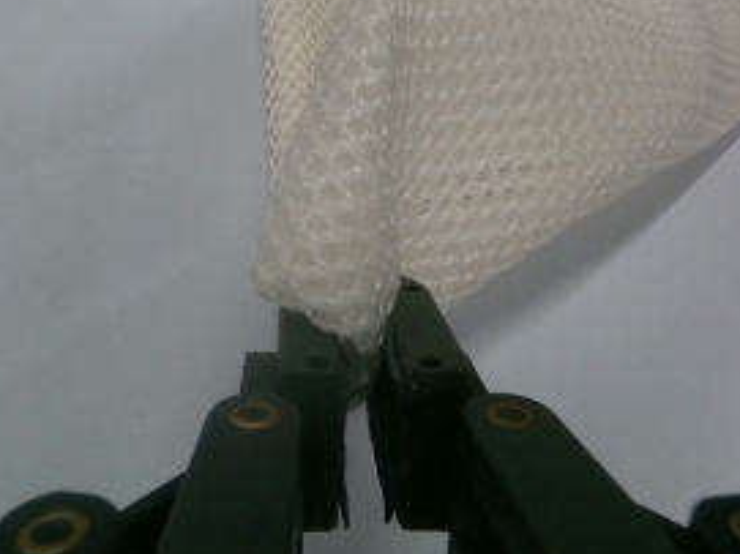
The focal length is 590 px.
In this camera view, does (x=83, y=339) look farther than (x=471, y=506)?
Yes

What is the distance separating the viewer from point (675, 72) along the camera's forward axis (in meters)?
0.183

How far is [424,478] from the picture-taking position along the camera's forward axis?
0.079 meters

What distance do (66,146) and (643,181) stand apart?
0.516ft

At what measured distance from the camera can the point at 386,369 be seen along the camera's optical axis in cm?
8.8

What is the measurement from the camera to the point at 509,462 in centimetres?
6.5

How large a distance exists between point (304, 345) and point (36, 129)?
10.3cm

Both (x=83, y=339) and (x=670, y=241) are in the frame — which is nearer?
(x=83, y=339)

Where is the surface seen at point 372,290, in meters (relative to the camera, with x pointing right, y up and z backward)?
(0.000, -0.002, -0.093)

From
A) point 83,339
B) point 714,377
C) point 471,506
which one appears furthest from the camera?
point 714,377

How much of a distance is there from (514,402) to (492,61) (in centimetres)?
9.5

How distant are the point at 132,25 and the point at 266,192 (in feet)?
0.210

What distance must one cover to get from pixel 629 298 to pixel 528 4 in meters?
0.082

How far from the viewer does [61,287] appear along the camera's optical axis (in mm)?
126

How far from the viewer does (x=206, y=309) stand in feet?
0.437

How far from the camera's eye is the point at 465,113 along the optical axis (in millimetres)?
136

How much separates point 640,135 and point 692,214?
0.113 feet

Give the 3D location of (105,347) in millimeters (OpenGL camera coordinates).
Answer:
(-58, -16, -123)

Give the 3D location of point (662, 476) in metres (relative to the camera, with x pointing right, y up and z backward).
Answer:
(0.068, -0.047, -0.149)

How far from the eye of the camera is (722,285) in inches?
6.94

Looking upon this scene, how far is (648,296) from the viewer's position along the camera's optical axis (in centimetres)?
16.9

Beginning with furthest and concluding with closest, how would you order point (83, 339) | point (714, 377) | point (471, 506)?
point (714, 377) → point (83, 339) → point (471, 506)

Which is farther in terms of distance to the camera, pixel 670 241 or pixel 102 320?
pixel 670 241
